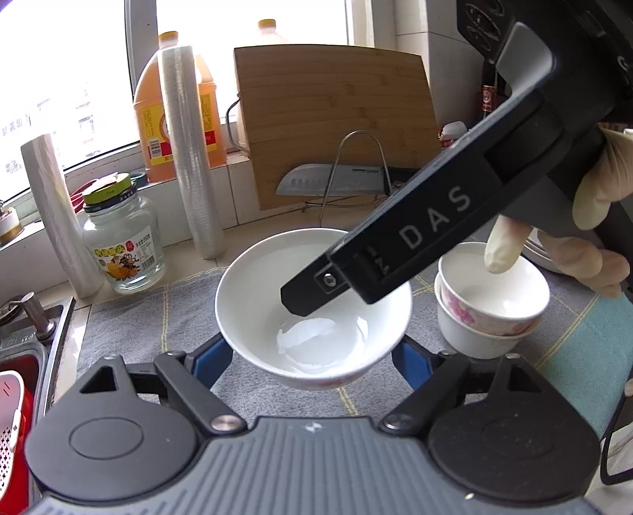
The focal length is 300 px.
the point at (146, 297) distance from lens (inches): 12.9
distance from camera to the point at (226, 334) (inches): 4.9
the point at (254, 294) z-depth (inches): 6.8
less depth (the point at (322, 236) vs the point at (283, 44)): point at (322, 236)
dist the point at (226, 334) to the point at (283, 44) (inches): 16.8
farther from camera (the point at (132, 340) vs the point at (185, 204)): point at (185, 204)
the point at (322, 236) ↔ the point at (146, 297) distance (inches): 10.5
